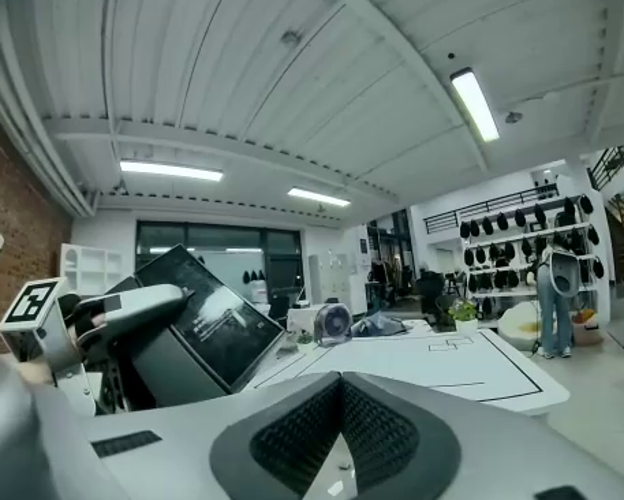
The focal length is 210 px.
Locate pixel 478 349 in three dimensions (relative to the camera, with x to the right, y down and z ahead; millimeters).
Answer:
(548, 325, 507)

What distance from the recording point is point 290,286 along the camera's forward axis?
5.02m

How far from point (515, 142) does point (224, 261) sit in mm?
5683

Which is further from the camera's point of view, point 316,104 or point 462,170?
point 462,170

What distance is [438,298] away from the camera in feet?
9.66

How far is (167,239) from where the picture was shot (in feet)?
12.55

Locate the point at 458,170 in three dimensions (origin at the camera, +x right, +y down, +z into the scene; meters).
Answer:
(2.629, -1.554, 3.169)

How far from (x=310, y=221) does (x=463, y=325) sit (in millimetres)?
4847

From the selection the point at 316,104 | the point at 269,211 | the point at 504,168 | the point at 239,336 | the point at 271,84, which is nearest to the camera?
the point at 239,336

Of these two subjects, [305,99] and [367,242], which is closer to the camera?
[305,99]

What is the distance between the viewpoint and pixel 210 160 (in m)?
2.79

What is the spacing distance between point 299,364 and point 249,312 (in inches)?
23.02

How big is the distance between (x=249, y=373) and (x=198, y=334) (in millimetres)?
69

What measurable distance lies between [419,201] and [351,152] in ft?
7.22

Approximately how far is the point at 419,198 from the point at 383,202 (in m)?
0.82

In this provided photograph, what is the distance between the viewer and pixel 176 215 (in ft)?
12.28

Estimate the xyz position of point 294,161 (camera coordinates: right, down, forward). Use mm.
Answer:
(-273, -1265, 2925)

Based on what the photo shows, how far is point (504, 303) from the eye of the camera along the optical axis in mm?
2355

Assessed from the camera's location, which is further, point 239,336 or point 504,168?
point 504,168

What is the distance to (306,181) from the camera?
3652 mm

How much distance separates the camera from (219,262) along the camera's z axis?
14.056 ft

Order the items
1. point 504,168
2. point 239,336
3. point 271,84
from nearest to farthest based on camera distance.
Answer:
point 239,336
point 271,84
point 504,168

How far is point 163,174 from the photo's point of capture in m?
2.87
